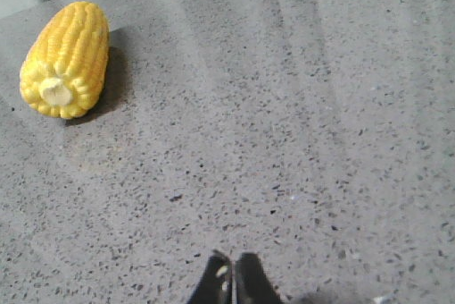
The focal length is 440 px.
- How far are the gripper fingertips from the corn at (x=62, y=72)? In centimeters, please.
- 21.0 cm
